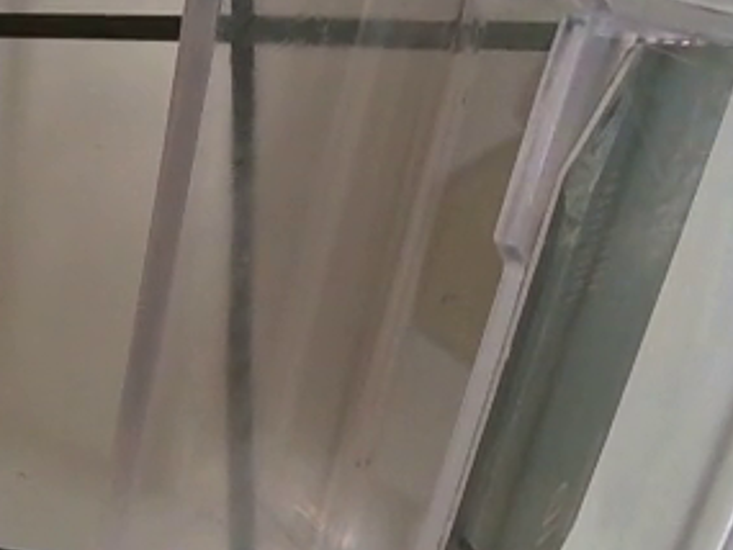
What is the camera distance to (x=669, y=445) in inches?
6.22

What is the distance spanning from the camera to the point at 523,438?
16.2 centimetres

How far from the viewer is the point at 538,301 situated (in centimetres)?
15.4

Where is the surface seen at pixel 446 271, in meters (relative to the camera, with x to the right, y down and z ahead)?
(0.012, -0.001, 0.157)

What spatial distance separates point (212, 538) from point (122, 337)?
0.039 metres

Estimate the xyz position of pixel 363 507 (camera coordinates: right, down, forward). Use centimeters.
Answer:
(-0.1, 3.9, 17.1)

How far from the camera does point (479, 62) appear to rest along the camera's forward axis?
0.147 metres

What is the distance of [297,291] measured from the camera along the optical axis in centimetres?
16.2

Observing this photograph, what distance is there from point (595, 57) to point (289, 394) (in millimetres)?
71

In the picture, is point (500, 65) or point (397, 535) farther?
point (397, 535)

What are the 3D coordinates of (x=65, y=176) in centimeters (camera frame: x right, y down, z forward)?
(-5.0, -1.6, 16.3)

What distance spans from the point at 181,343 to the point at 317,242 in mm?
30

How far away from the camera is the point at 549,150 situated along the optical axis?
0.148 metres

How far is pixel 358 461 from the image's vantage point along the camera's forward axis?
6.65 inches

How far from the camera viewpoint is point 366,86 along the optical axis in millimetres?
151

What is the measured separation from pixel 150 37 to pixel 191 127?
0.015m

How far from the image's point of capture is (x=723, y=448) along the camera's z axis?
15.7cm

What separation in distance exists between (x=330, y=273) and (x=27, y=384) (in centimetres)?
6.0

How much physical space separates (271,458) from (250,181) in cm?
4.8
